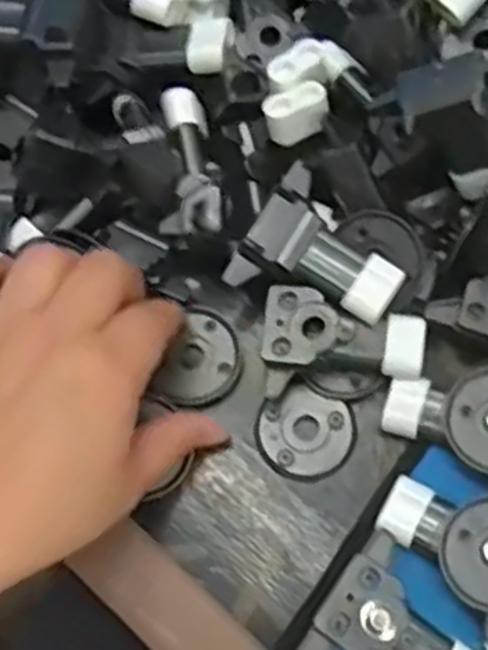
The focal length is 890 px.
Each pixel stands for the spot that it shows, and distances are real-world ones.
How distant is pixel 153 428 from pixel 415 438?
10.7 centimetres

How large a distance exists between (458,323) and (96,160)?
0.168 meters

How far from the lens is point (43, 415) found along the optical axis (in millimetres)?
300

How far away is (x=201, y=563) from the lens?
0.361 meters

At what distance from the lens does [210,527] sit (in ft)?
1.199

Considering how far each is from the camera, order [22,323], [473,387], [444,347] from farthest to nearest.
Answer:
1. [444,347]
2. [473,387]
3. [22,323]

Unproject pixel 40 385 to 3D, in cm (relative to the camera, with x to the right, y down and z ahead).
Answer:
(-6.7, 2.1, 30.2)

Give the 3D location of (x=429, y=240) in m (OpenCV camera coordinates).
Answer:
(0.077, -0.035, 0.369)

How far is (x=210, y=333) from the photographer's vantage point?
387mm

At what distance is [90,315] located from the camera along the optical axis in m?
0.321

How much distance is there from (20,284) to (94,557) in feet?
0.372

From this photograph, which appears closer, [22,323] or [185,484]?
[22,323]

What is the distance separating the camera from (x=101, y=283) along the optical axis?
33.0cm

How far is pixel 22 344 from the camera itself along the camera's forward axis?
1.010 feet

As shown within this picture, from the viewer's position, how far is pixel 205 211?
14.18 inches

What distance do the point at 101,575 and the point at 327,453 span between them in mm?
103

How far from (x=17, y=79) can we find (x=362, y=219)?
0.542 feet

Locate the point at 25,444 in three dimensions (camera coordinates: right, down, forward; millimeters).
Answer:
(-71, 39, 297)

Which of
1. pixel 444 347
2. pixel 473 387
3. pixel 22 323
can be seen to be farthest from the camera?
pixel 444 347

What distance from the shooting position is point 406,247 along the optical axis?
36.2 centimetres

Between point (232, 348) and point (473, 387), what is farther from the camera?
point (232, 348)
